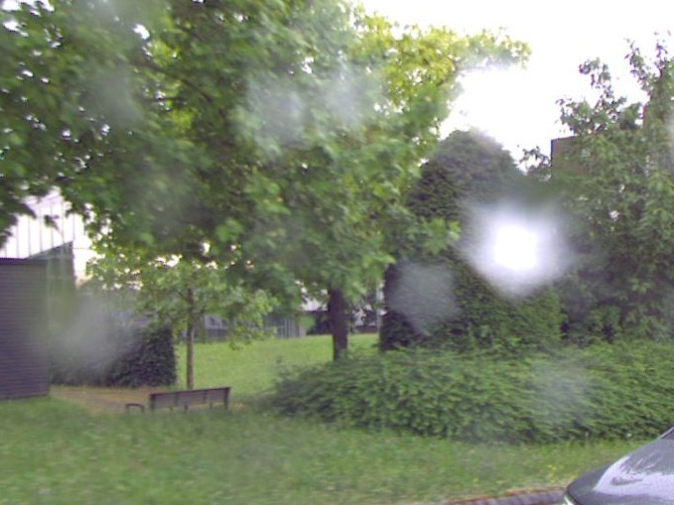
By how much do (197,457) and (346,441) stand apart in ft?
5.31

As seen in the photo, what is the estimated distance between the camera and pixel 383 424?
9.69 m

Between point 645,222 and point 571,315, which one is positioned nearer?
point 645,222

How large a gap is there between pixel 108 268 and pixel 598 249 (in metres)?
20.1

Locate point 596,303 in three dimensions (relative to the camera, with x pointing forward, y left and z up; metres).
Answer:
(13.77, -3.62, -0.68)

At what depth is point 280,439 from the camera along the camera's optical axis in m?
9.06

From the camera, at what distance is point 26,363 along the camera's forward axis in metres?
23.8

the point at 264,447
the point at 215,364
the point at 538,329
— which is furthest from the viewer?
the point at 215,364

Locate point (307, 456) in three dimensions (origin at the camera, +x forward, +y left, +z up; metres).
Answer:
(8.23, 0.25, -1.67)

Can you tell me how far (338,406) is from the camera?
10.2 meters

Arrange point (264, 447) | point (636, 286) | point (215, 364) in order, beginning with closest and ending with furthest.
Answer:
point (264, 447) < point (636, 286) < point (215, 364)

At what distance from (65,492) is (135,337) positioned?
863 inches

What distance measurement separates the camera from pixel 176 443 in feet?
27.6

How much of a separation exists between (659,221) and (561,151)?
3749 mm

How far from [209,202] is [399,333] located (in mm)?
3587

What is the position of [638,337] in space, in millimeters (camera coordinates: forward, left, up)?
(12370, -3793, -1041)

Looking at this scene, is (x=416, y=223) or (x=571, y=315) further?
(x=571, y=315)

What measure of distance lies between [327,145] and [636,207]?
23.9ft

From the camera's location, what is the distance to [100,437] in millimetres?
8032

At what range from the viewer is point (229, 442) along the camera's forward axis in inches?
332

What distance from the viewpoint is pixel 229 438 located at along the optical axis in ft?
29.1

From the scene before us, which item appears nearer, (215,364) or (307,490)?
(307,490)

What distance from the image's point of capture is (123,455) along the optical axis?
24.3 ft
